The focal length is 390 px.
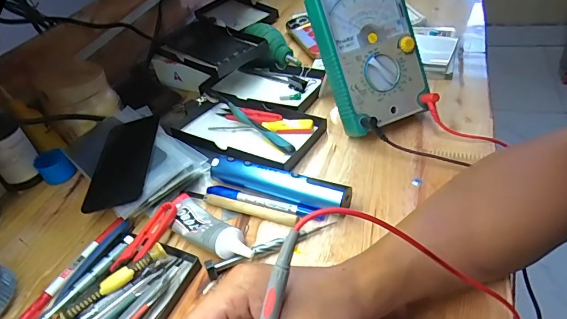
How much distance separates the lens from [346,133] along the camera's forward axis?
1.538ft

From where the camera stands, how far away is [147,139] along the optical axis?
512 mm

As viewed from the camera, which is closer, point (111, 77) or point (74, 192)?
point (74, 192)

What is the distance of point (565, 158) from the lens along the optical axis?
0.320 meters

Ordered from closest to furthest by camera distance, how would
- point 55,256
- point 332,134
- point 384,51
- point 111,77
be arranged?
point 55,256 < point 384,51 < point 332,134 < point 111,77

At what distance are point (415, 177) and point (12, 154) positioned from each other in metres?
0.462

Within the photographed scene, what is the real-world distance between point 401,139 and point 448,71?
16.8 centimetres

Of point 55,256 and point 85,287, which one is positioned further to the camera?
point 55,256

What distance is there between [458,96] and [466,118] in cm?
4.9

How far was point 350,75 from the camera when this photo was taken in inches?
17.21

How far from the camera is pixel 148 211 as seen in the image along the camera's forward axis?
40.6cm

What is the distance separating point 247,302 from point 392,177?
245 millimetres

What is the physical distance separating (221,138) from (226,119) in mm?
30

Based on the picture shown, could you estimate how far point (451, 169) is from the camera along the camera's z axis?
1.339ft

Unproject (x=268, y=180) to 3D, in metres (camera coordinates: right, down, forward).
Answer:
(-0.016, 0.022, 0.405)

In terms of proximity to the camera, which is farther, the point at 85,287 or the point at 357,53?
the point at 357,53

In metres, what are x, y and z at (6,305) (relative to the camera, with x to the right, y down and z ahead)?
(-0.257, 0.135, 0.347)

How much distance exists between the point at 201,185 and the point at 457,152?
28.2cm

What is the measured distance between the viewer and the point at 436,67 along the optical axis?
546mm

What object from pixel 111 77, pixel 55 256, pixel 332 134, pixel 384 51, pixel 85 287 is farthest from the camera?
pixel 111 77

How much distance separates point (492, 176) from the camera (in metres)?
0.318

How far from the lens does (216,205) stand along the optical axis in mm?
409

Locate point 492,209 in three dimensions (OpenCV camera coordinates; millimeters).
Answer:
(152, 37, 293)
